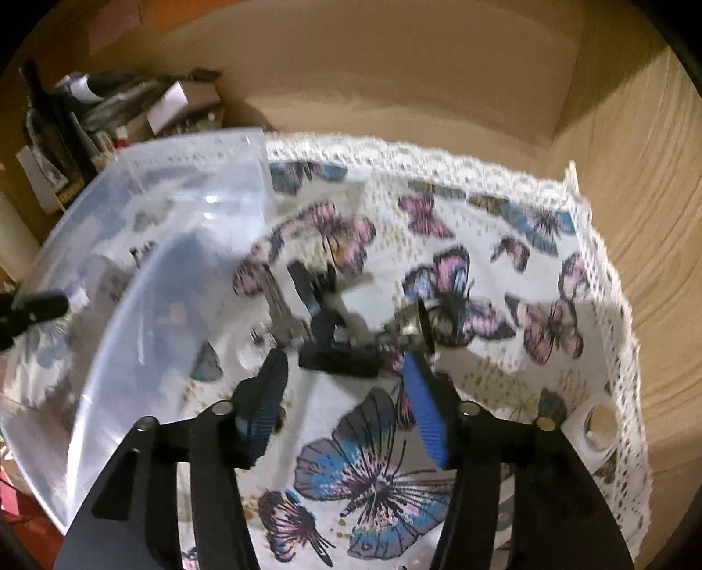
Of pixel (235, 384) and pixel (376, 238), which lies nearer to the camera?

Pixel (235, 384)

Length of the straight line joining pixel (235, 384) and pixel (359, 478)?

8.4 centimetres

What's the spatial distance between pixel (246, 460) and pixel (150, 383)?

12.3 centimetres

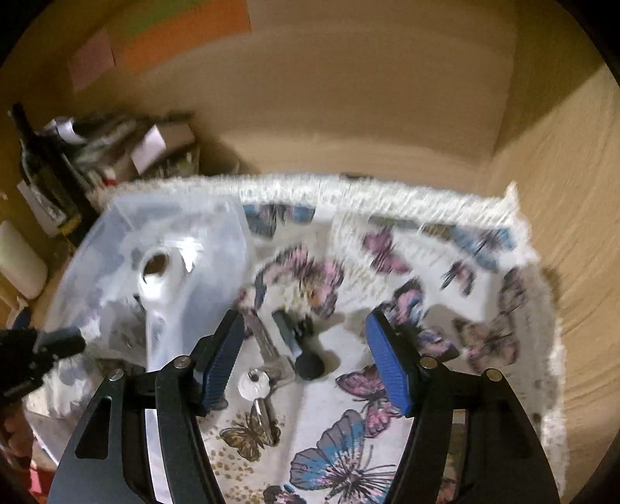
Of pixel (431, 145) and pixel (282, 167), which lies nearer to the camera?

Pixel (431, 145)

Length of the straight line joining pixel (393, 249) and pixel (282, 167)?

20.4 centimetres

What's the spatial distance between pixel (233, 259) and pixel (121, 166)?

23.5 centimetres

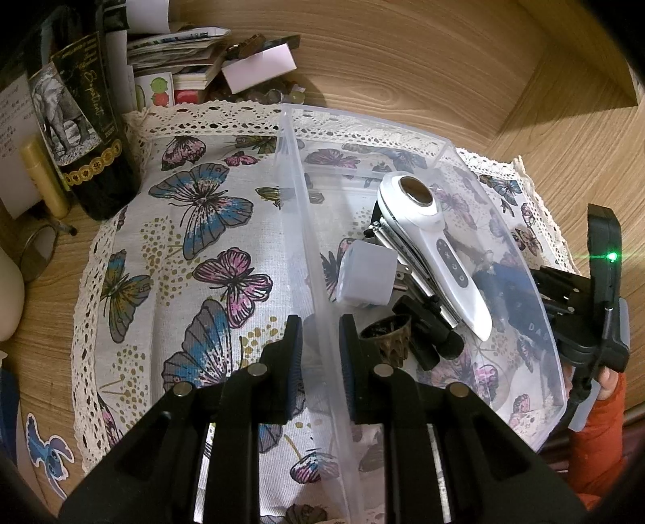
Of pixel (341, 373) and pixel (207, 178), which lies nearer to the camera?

Pixel (341, 373)

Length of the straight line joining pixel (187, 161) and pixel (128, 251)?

10.5 centimetres

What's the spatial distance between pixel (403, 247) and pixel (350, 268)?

5.6 centimetres

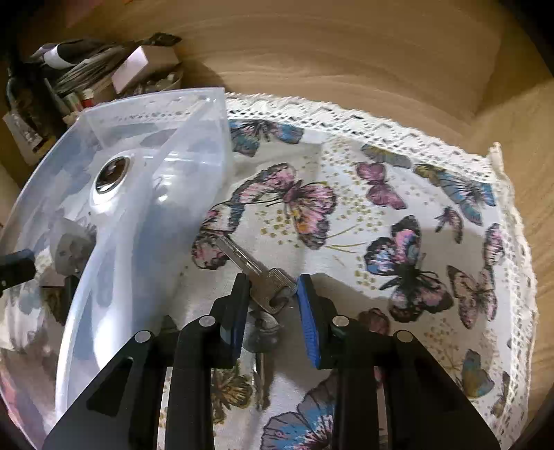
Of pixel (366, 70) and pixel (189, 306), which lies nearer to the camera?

Pixel (189, 306)

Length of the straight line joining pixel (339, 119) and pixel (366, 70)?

9.9 centimetres

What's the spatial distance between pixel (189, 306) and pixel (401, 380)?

11.6 centimetres

